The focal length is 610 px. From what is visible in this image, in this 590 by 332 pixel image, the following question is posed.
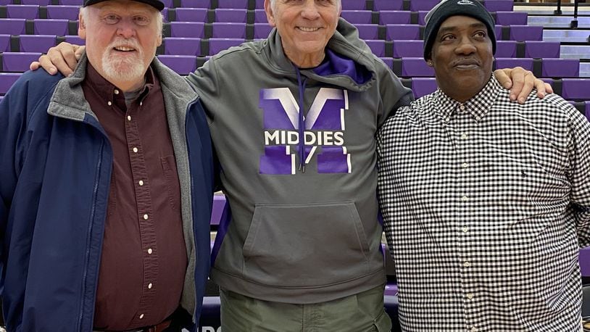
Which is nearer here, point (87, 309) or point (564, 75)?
point (87, 309)

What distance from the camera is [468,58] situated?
5.00 feet

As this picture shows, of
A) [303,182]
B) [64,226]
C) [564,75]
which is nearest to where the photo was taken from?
[64,226]

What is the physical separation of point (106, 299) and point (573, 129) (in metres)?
1.15

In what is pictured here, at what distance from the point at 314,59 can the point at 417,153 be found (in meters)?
0.36

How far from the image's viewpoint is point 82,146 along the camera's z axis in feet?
4.25

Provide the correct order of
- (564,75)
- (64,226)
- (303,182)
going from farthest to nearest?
(564,75) > (303,182) > (64,226)

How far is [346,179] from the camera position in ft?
5.04

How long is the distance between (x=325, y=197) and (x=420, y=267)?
0.30 metres

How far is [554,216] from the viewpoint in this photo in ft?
4.93

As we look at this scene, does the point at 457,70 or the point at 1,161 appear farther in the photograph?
the point at 457,70

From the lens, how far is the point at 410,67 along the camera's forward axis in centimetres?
530

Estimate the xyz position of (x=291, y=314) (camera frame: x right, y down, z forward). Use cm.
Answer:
(-1, 37, 150)

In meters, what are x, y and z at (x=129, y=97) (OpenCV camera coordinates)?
(-0.39, -0.16, 1.41)

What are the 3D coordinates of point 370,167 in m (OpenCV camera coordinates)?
(0.20, 0.00, 1.61)

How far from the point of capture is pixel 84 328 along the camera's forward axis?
1260 mm

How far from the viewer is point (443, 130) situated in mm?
1557

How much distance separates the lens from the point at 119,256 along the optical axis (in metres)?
1.31

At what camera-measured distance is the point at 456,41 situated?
60.6 inches

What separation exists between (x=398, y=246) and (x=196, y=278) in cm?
52

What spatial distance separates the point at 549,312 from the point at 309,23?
3.02 feet

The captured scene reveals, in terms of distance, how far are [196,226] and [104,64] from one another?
1.38ft
